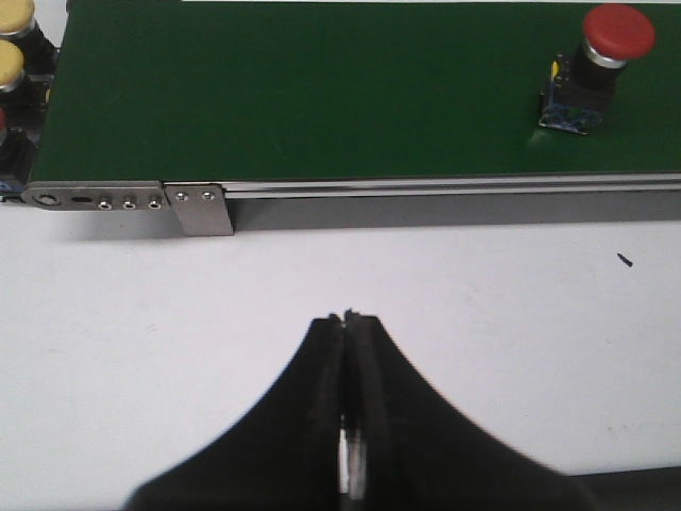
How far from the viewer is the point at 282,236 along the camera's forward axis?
1.225ft

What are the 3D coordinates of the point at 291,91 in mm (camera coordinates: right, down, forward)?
(-33, -92, 343)

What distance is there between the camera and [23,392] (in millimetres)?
318

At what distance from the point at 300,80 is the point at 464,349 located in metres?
0.209

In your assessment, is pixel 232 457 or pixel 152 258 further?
pixel 152 258

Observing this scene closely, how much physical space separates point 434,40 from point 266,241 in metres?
0.184

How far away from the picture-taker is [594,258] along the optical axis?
1.249 feet

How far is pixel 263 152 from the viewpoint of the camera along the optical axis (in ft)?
1.055

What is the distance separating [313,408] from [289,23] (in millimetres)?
336

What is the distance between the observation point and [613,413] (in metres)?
0.332

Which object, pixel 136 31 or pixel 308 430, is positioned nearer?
pixel 308 430

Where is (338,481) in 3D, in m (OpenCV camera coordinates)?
(0.000, 0.036, 0.076)

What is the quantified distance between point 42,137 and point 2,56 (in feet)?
0.215

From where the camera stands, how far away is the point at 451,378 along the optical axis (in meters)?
0.336

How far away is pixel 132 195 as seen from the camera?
0.310 metres

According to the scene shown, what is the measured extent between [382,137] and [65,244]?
0.228 meters

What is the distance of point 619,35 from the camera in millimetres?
292

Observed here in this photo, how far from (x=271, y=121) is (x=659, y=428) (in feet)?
1.019

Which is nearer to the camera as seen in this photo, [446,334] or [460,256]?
[446,334]

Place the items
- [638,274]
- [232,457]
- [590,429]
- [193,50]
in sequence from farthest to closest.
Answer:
1. [638,274]
2. [193,50]
3. [590,429]
4. [232,457]

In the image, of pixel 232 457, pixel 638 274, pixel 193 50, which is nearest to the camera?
pixel 232 457

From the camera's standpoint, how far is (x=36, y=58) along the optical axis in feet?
1.246

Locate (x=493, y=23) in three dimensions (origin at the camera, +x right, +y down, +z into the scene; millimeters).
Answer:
(109, -149, 377)
